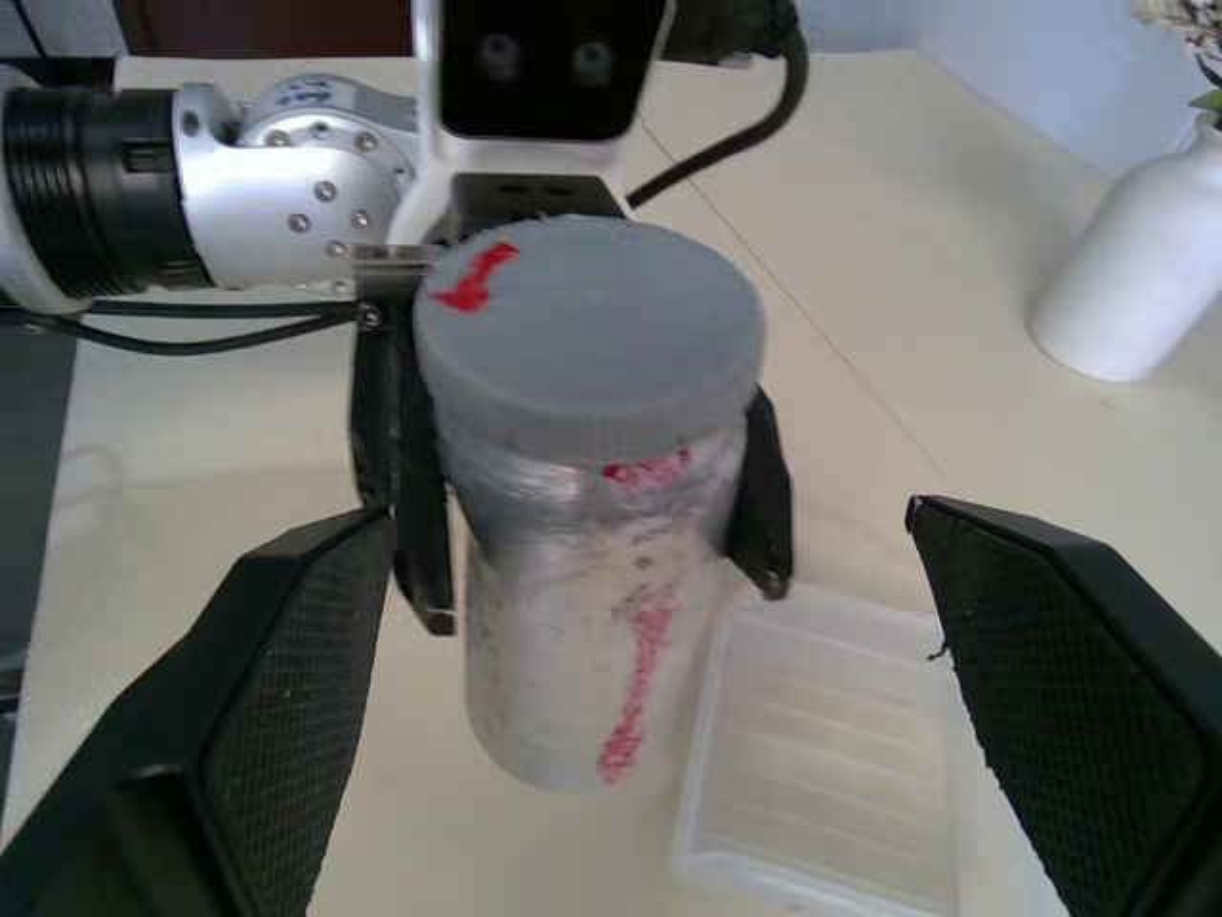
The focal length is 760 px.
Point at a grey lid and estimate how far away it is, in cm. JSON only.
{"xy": [613, 339], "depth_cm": 9.3}
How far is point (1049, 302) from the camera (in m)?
0.470
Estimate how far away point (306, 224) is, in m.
0.203
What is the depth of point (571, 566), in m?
0.105
